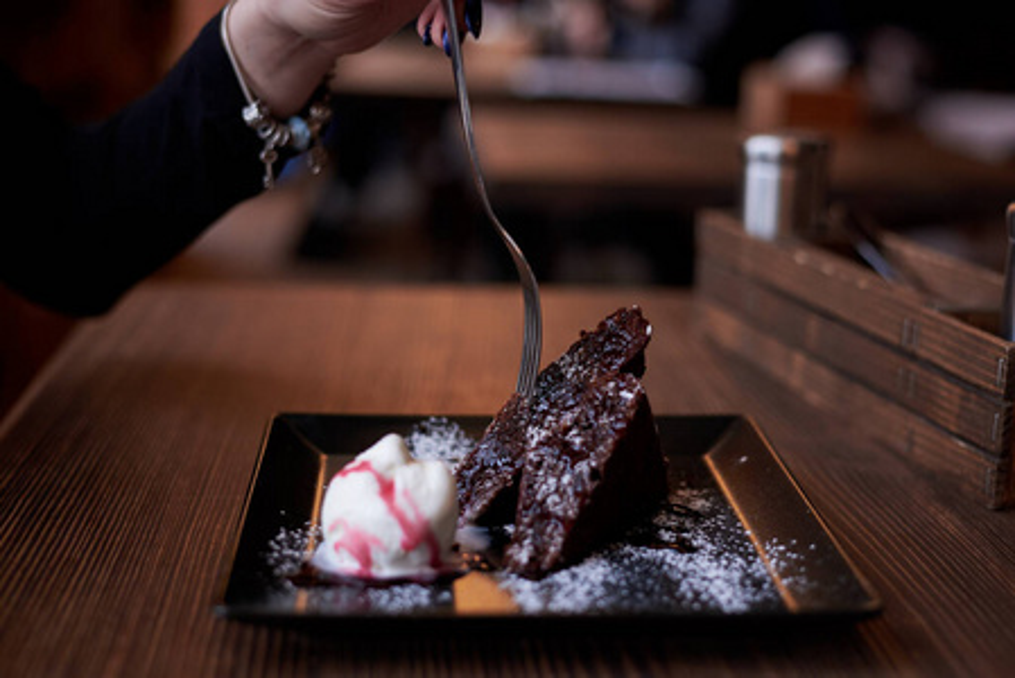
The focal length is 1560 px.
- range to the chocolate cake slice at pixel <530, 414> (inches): 22.9
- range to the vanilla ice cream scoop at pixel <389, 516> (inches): 20.1
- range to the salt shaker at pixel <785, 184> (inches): 31.1
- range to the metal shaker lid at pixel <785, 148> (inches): 30.9
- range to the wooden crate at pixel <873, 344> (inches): 26.3
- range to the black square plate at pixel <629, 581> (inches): 20.2
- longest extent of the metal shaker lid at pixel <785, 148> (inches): 1.7
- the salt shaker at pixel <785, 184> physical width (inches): 1.6
